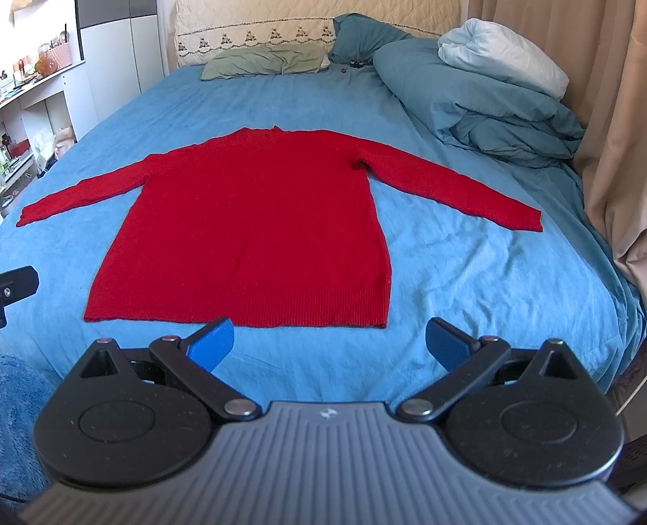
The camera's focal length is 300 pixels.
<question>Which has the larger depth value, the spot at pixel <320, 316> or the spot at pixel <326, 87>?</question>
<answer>the spot at pixel <326, 87></answer>
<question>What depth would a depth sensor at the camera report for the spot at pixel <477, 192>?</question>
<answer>approximately 21.5 inches</answer>
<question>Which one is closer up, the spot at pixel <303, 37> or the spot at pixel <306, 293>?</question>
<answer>the spot at pixel <306, 293></answer>
